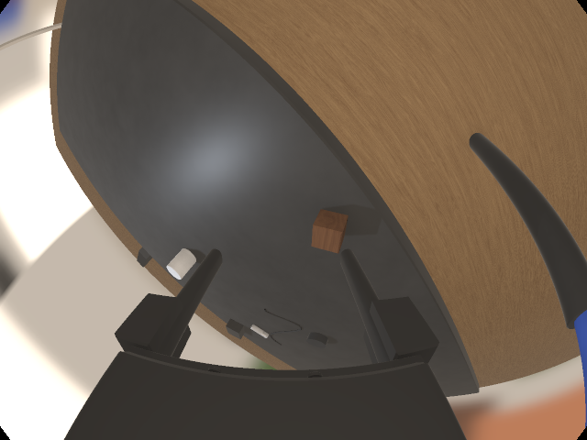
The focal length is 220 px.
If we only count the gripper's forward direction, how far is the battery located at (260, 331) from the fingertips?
Roughly 25.6 cm.
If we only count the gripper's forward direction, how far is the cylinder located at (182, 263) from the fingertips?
Roughly 18.9 cm.
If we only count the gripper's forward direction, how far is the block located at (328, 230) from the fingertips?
Roughly 3.3 cm.
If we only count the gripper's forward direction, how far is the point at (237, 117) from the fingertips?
Roughly 6.1 cm.
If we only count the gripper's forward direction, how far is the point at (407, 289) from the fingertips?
Roughly 5.4 cm.
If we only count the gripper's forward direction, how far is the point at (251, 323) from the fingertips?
Roughly 26.9 cm.
